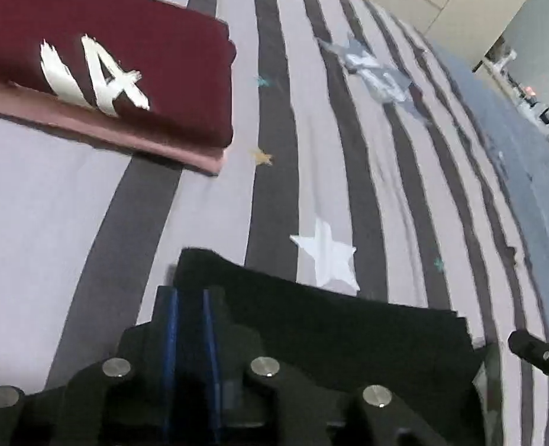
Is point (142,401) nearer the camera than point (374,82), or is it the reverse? point (142,401)
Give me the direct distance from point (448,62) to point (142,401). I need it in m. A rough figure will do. 1.17
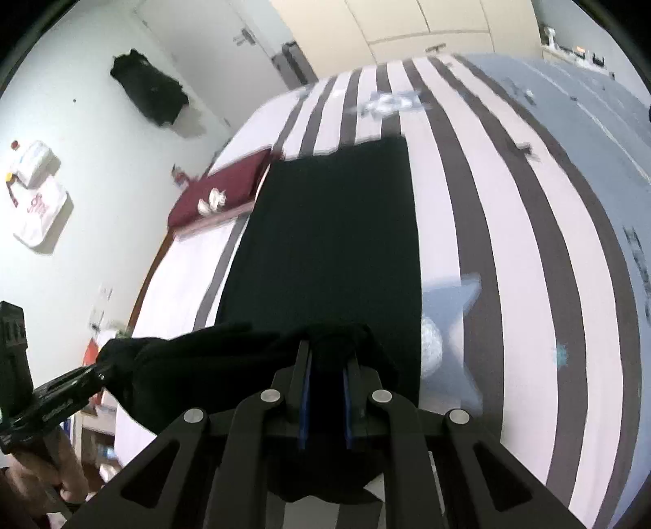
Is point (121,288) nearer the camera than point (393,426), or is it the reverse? point (393,426)
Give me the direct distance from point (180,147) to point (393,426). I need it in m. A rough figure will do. 2.58
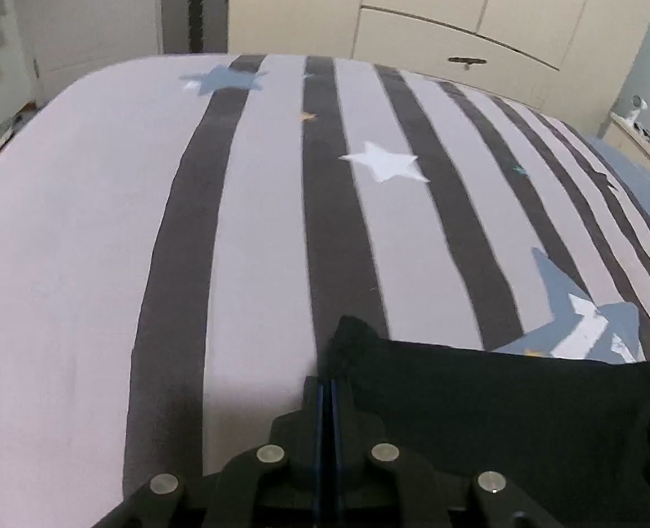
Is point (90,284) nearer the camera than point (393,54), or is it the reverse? point (90,284)
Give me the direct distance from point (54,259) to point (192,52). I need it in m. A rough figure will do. 1.19
